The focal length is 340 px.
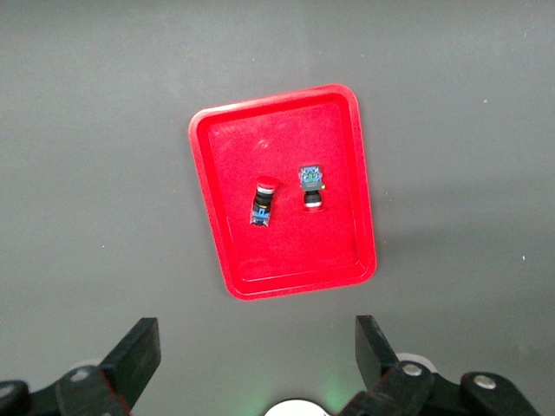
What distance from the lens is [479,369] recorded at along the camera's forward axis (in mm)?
658

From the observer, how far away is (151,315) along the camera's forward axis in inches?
25.21

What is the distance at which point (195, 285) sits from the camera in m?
0.622

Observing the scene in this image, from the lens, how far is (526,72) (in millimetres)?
516

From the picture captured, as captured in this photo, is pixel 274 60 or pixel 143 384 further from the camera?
pixel 274 60

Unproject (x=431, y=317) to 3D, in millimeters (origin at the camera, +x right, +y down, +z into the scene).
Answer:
(286, 200, 631)

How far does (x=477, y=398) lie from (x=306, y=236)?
503mm

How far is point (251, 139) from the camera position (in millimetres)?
549

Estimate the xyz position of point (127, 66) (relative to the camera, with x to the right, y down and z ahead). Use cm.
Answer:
(-24.0, -22.8, 52.3)

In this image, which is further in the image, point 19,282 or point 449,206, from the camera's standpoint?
point 19,282

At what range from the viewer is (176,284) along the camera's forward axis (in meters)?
0.622

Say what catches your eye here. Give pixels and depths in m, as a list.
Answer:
- red tray (287, 252): 0.602 m

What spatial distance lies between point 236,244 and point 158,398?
1.260ft

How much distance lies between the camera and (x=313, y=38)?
50.8cm

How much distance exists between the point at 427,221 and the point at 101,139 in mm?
570

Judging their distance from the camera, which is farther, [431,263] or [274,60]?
[431,263]

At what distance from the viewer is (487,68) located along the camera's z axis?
20.27 inches

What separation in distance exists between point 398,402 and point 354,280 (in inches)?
20.29
